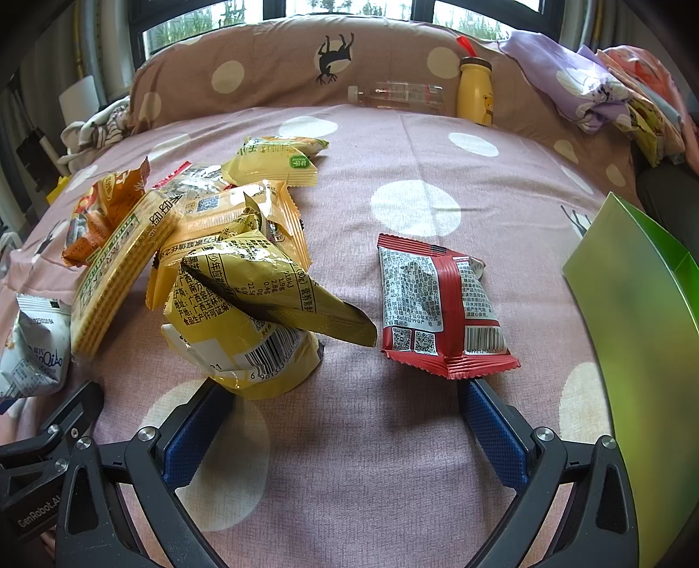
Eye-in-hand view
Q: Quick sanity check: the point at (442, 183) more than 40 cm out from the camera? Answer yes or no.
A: No
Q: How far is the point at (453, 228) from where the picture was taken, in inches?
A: 6.7 in
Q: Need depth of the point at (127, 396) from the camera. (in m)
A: 0.096 m
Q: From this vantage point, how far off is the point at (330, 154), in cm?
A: 22.8 cm
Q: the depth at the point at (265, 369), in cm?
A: 8.7 cm
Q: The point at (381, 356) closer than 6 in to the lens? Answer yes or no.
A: Yes
